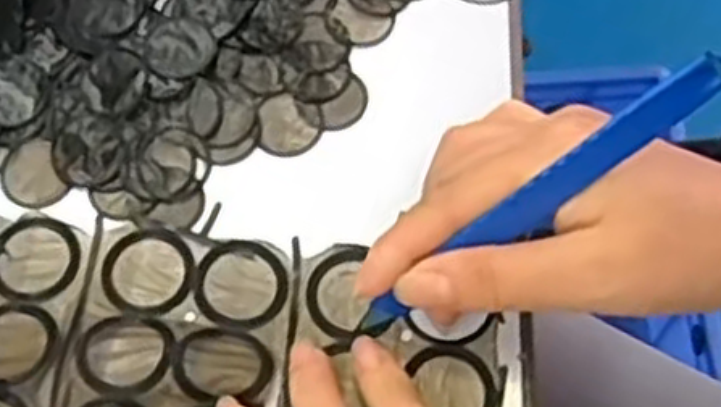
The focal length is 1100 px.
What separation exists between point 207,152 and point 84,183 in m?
0.046

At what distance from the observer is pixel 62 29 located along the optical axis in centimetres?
42.1

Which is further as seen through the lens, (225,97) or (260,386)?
(225,97)

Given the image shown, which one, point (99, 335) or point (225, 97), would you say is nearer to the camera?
point (99, 335)

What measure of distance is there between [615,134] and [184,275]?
0.523 ft

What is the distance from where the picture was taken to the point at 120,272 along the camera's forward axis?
0.390 meters

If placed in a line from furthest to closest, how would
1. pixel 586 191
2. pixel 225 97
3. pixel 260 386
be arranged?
pixel 225 97
pixel 260 386
pixel 586 191

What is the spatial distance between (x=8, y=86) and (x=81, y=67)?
0.028 m

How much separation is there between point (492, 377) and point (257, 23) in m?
0.163

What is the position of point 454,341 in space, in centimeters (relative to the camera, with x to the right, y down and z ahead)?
(3.2, 4.7, 38.0)

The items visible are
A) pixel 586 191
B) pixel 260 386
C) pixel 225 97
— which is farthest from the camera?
pixel 225 97

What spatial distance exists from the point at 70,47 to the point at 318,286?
0.137 m

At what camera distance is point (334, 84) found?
420mm

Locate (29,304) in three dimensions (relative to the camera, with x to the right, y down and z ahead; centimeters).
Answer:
(-11.6, 3.5, 38.4)

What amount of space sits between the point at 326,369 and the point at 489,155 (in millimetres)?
88

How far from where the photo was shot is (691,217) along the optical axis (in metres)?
0.333

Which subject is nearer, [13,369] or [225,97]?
[13,369]

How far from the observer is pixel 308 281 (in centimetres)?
38.6

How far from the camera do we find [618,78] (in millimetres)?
1078

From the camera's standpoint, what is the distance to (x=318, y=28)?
0.430 metres

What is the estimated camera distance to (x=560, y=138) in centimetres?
33.5

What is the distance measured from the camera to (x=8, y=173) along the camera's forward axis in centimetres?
40.3

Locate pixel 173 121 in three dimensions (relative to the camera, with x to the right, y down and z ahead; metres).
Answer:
(-0.071, -0.031, 0.411)
